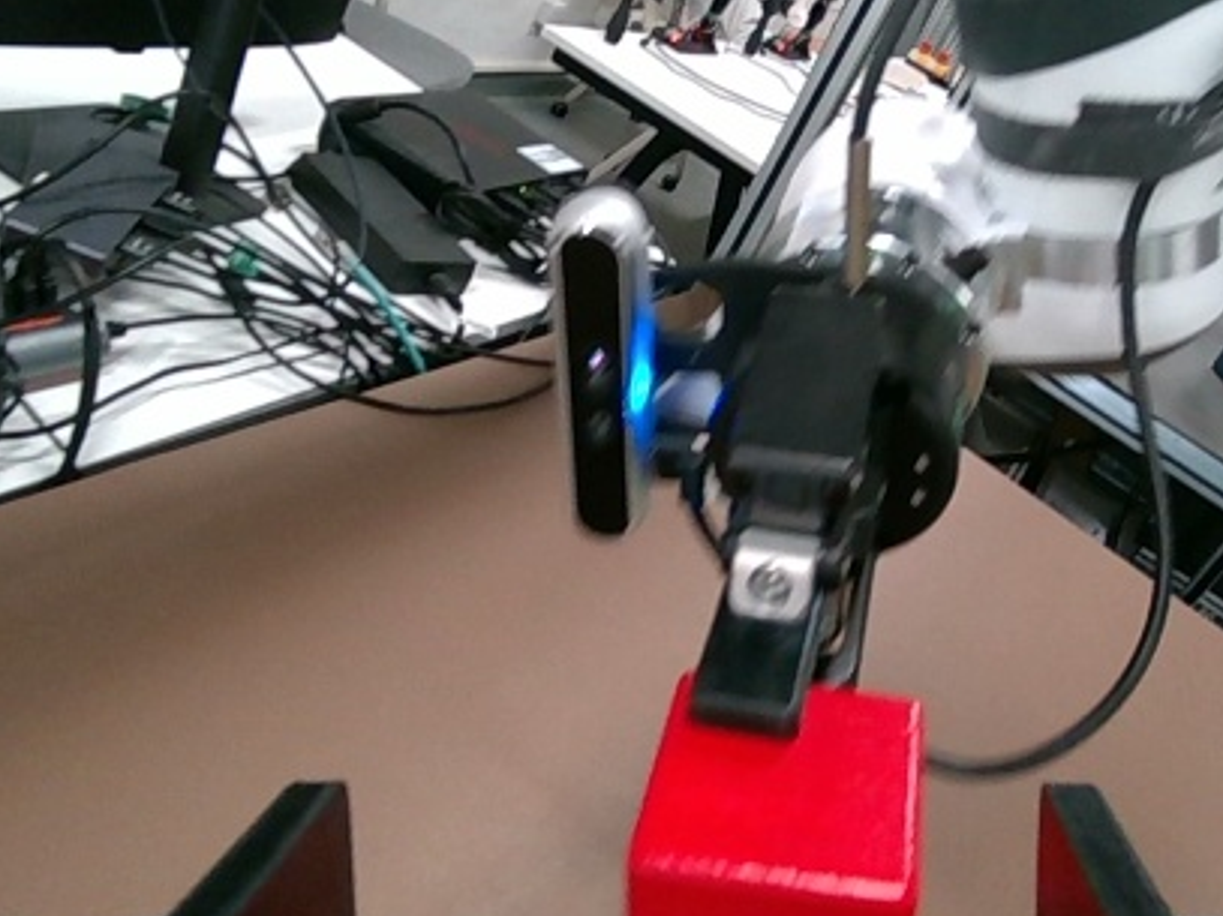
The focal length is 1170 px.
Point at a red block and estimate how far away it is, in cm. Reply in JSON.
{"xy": [779, 866], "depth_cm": 27.2}
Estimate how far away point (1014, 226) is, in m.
0.450
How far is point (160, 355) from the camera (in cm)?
77.9
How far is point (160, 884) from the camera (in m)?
0.486
